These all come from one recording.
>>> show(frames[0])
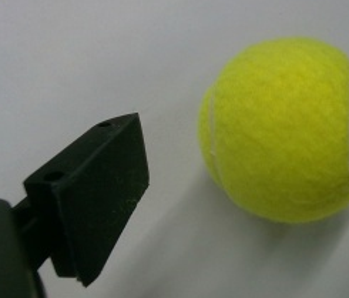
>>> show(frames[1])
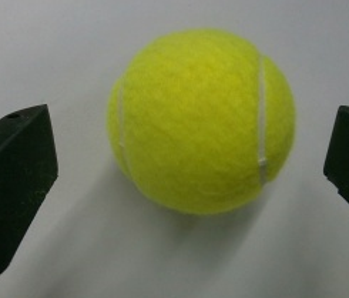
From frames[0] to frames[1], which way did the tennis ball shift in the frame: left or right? Left.
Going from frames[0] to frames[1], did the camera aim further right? Yes.
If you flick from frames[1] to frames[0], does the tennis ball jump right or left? Right.
